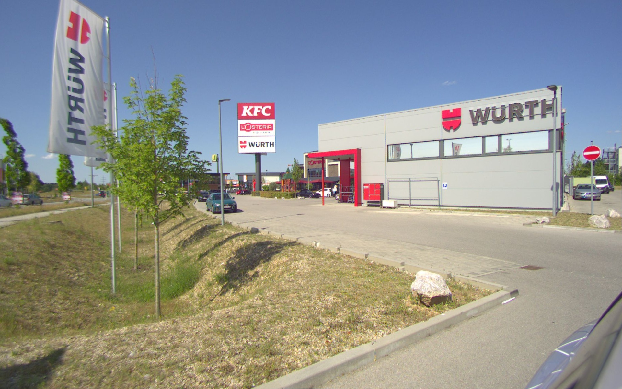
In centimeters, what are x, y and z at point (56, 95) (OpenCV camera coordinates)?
(-660, -242, 847)

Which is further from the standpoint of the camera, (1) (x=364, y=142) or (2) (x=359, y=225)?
(1) (x=364, y=142)

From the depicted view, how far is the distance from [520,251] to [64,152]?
12.3 meters

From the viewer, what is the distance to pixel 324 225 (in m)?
14.5

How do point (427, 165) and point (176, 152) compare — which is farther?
point (427, 165)

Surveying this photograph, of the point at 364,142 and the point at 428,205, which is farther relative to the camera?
the point at 364,142

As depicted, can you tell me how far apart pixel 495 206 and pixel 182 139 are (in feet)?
60.9

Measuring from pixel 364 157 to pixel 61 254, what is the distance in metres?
19.6

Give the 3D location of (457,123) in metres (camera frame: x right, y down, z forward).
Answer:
(9.63, -4.10, 20.53)

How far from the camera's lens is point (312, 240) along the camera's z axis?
9.73 m

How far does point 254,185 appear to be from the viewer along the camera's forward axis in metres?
77.3

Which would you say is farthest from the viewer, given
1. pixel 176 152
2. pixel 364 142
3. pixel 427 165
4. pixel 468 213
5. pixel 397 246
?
pixel 364 142

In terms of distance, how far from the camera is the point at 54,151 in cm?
861

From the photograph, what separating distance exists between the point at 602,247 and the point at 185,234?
1598cm

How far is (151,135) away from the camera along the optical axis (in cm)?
665

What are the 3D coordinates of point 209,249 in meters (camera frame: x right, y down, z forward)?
(-3.58, 2.08, 11.78)

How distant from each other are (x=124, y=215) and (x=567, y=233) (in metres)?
35.2

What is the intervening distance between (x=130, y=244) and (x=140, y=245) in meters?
0.51

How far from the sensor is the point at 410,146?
2266 centimetres

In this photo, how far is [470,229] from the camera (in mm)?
11848

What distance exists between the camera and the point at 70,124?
8831mm

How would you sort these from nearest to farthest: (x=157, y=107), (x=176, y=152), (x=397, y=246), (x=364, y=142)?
(x=157, y=107) → (x=176, y=152) → (x=397, y=246) → (x=364, y=142)

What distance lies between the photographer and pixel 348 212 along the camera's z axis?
1980 cm
